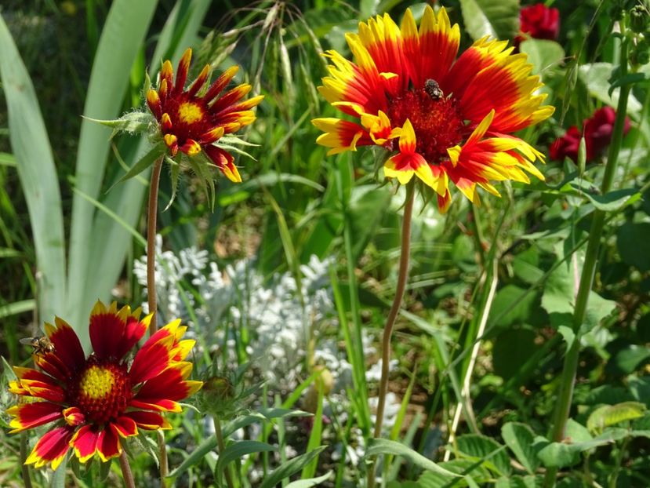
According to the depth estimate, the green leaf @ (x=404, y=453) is 48.0 cm from the camera.
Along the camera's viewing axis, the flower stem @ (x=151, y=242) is 46.7 cm out.
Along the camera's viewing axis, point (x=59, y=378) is 46.7 cm out.
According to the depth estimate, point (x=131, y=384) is 46.3 cm from the camera.
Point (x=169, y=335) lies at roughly 45.7 cm from the camera.
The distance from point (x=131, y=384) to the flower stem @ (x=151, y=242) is 5.1 cm.
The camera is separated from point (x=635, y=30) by 50.4 cm.
